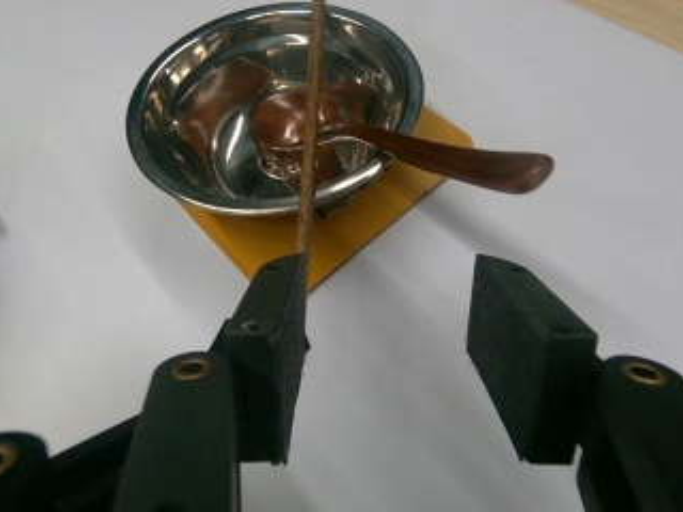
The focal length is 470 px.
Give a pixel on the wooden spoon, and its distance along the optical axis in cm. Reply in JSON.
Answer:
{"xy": [404, 150], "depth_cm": 17.8}

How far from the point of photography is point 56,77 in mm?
309

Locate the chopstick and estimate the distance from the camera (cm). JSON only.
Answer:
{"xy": [310, 137], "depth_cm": 19.0}

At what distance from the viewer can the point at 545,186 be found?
0.239m

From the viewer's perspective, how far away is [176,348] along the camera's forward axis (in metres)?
0.210

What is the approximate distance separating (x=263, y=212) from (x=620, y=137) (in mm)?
202

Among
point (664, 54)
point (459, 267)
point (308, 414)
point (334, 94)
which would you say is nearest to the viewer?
point (308, 414)

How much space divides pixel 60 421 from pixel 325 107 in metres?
0.192

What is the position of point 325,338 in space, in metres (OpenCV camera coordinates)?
(-0.007, 0.037, 0.207)

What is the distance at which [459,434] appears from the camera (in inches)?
7.23

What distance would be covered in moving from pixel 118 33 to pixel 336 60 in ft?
0.596

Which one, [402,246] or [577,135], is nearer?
[402,246]

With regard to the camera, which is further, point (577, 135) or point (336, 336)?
point (577, 135)

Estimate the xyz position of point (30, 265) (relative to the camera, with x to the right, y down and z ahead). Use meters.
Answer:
(-0.160, 0.005, 0.238)

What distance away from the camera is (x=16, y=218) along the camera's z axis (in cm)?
25.4

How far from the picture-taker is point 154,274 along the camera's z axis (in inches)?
9.04

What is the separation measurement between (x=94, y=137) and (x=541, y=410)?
0.291 m

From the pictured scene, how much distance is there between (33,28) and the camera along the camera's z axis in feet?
1.111

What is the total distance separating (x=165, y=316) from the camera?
218 millimetres
